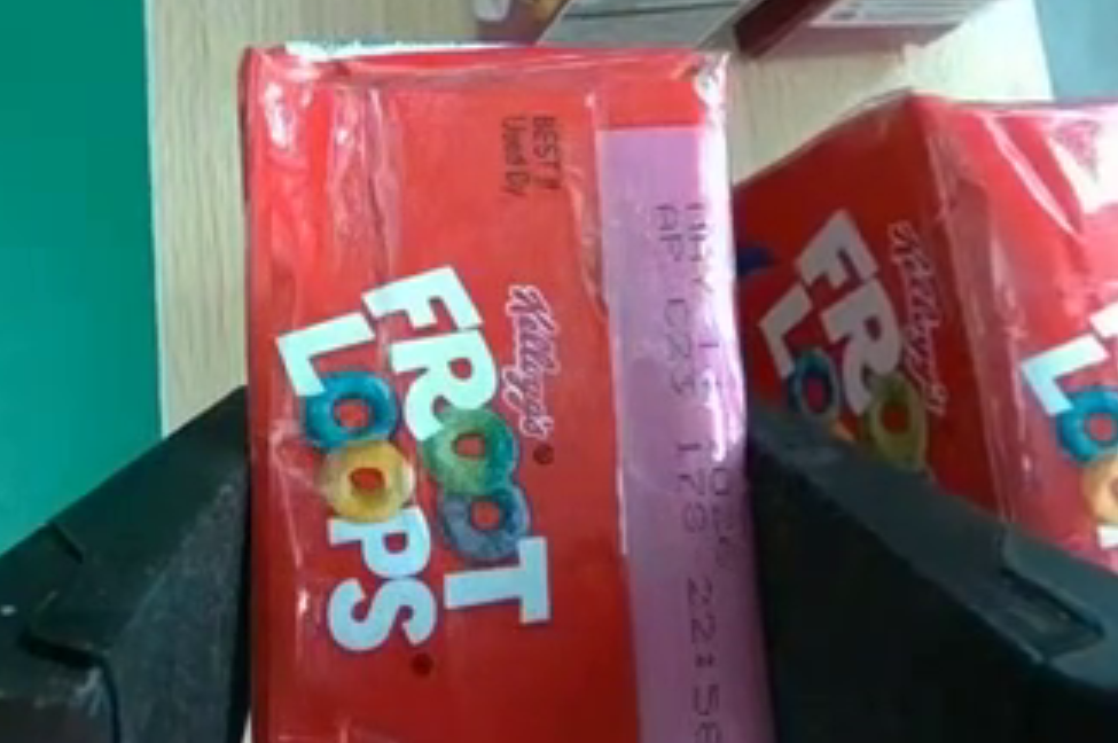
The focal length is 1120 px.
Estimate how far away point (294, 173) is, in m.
0.097
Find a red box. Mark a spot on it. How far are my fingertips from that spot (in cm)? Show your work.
Where the fingertips would meet: at (518, 446), depth ~ 10.9 cm
Red box: at (510, 686), depth ~ 8.9 cm
Ahead = object depth - fingertip depth = 8.9 - 10.9 = -2.0 cm
Right of the fingertips ~ -0.2 cm
Down from the fingertips ~ 1.6 cm
Total distance = sqrt(ahead**2 + right**2 + down**2) = sqrt((-2.0)**2 + (-0.2)**2 + 1.6**2) = 2.6 cm
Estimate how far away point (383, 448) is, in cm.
9.2
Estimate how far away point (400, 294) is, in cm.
9.5
